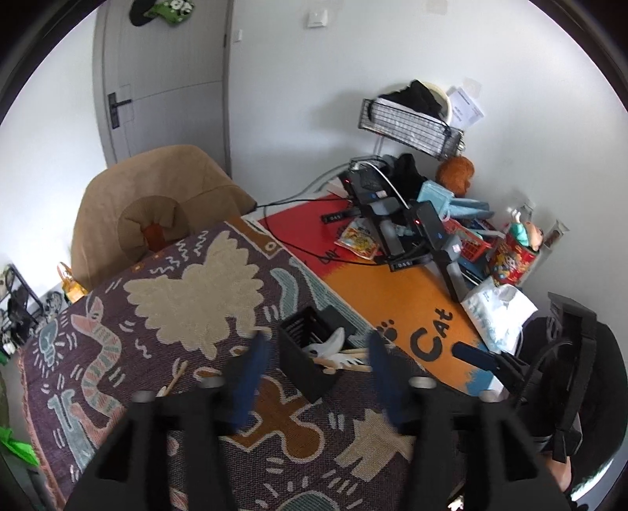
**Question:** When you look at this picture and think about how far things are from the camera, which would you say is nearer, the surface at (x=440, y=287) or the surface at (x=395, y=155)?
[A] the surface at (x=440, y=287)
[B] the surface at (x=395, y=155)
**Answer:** A

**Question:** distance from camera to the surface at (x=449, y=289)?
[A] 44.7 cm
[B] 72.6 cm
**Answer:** A

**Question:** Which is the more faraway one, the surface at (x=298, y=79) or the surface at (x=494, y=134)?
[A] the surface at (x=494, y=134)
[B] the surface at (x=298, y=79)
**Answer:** B

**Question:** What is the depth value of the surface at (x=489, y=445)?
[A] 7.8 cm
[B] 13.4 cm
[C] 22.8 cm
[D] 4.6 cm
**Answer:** D

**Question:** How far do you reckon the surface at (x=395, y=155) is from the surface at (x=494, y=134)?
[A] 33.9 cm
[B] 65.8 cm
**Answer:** A

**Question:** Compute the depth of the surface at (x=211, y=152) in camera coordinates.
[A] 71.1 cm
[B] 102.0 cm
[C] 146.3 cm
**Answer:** C

